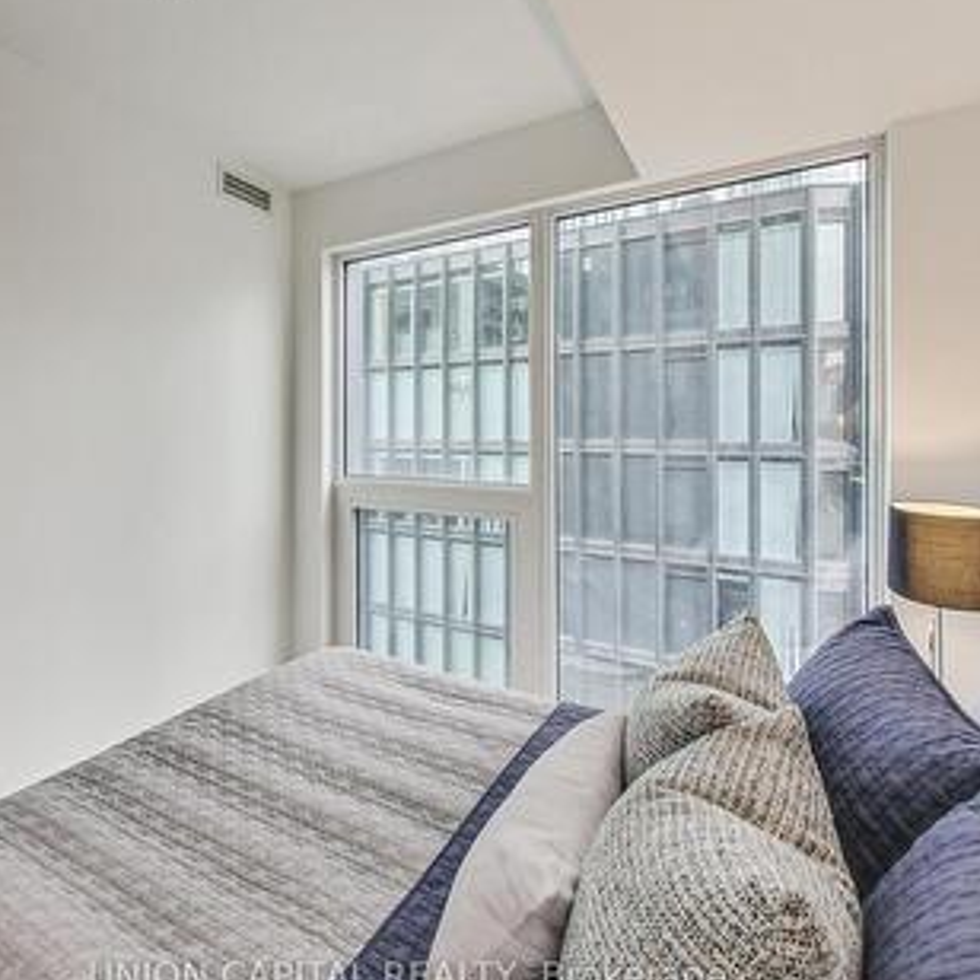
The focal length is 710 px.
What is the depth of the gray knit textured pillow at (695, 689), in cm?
114.6
